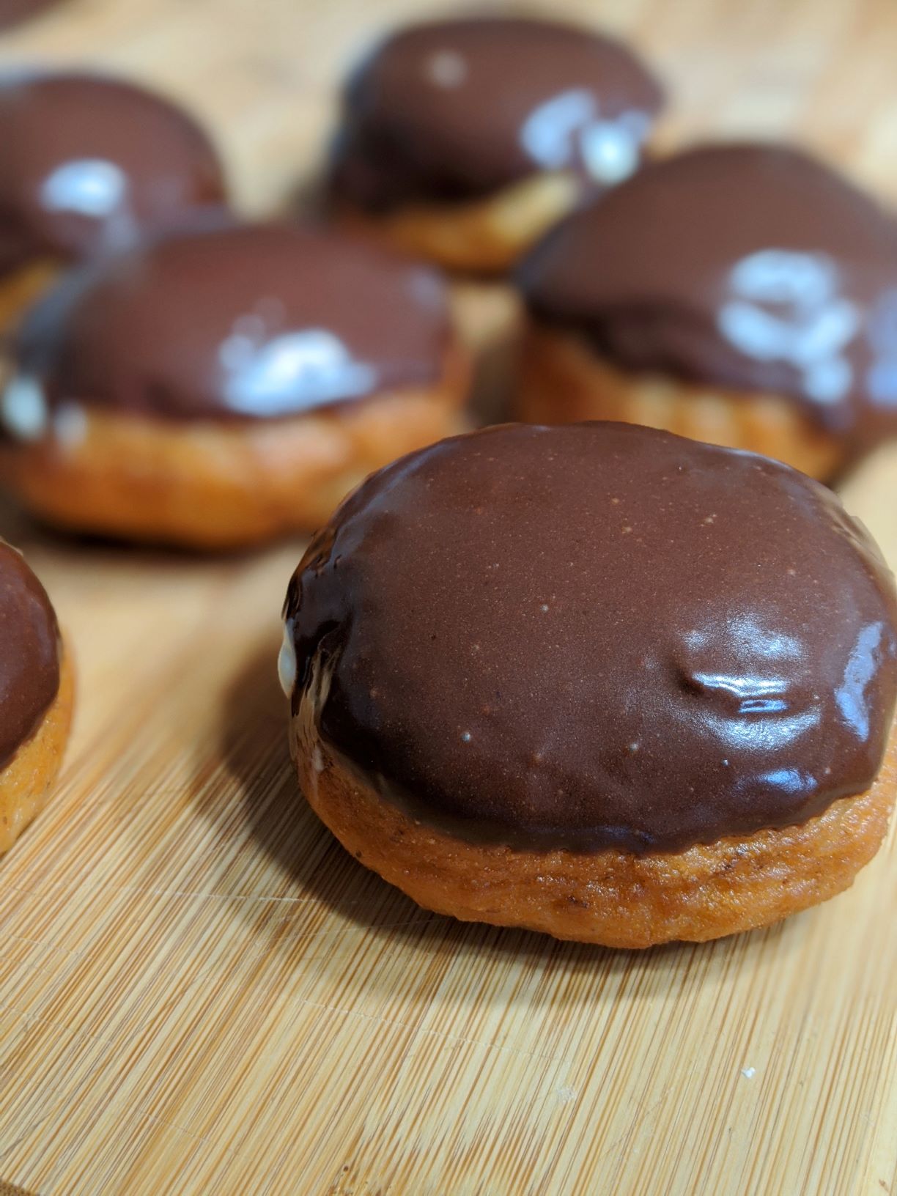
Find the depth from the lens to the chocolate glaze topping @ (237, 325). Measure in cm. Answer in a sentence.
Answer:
Seen from the camera, the chocolate glaze topping @ (237, 325) lies at a depth of 34.3cm.
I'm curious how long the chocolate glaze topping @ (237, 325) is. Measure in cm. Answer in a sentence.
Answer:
Taking its longest dimension, the chocolate glaze topping @ (237, 325) measures about 8.1cm.
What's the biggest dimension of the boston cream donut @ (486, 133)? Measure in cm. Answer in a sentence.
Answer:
Physically, the boston cream donut @ (486, 133) is about 7.7cm in length.
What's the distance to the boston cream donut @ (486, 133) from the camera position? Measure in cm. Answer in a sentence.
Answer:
By my estimate, the boston cream donut @ (486, 133) is 40.6cm from the camera.
